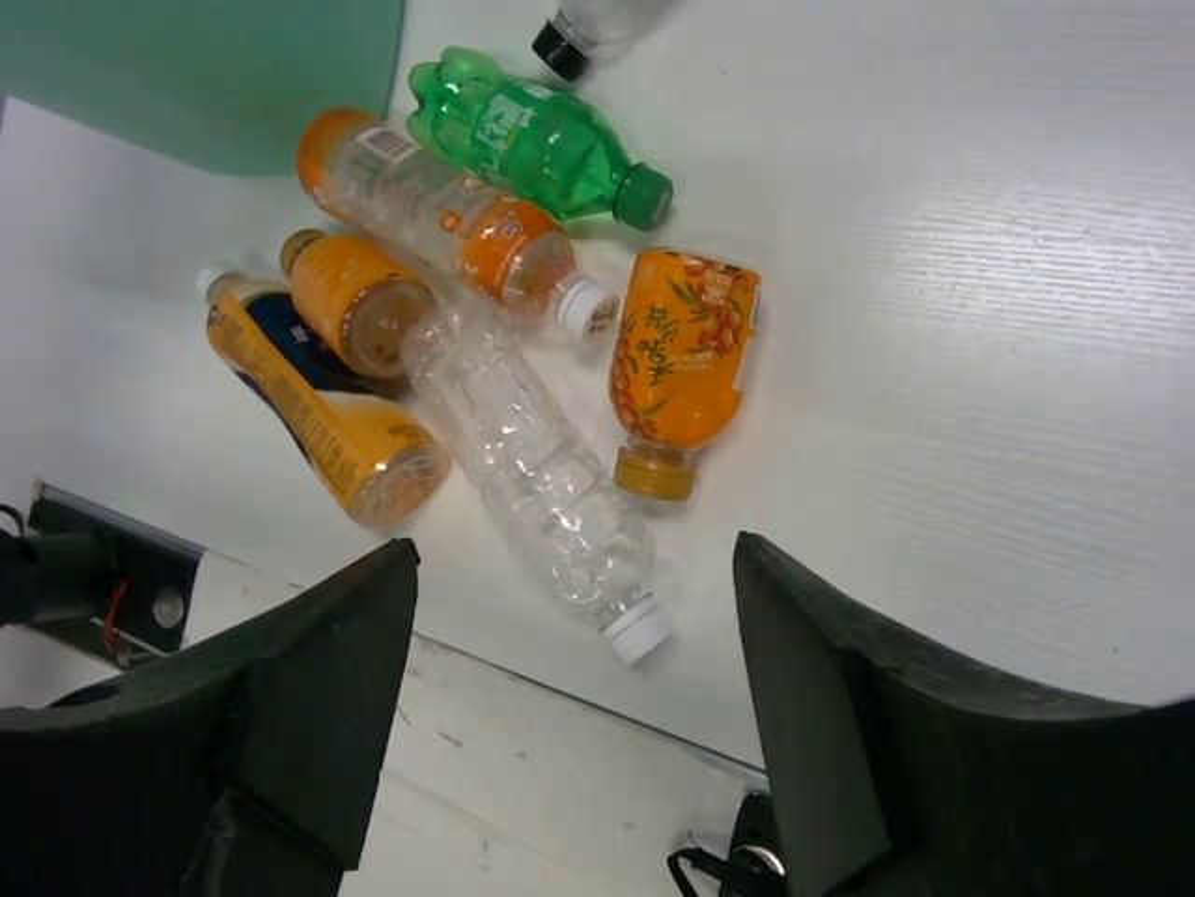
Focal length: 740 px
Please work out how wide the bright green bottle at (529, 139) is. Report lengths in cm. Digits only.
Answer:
5.6
